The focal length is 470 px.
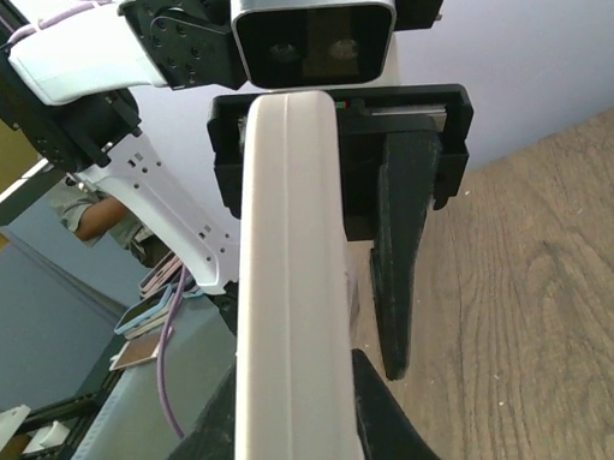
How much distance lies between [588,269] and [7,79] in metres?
0.540

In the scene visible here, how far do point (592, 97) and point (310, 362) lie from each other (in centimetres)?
74.2

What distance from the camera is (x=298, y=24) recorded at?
0.128 m

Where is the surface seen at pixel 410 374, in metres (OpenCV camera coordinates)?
(0.105, 0.147, 0.484)

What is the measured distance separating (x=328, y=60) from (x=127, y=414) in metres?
0.809

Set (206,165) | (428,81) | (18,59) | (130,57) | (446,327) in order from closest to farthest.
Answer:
1. (130,57)
2. (18,59)
3. (446,327)
4. (428,81)
5. (206,165)

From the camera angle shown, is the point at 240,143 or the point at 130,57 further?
the point at 130,57

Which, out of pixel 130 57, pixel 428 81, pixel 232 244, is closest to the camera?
pixel 130 57

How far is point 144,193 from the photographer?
1.567ft

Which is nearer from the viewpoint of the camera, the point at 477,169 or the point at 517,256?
the point at 517,256

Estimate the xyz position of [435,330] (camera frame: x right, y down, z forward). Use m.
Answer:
(0.137, 0.108, 0.506)

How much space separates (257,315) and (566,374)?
0.398 m

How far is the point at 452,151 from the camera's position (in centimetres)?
20.0

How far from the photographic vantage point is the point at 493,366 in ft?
1.404

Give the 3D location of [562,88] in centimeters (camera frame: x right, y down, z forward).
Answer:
(36.1, -20.0, 64.9)

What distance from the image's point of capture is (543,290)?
45.4 centimetres

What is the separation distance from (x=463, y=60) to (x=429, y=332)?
39.1 cm

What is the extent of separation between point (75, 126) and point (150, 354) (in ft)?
1.881

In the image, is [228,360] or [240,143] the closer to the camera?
[240,143]

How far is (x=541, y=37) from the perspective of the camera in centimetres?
61.7

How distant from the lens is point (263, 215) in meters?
0.071

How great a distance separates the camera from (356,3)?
0.123m

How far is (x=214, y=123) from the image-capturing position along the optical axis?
18.2cm
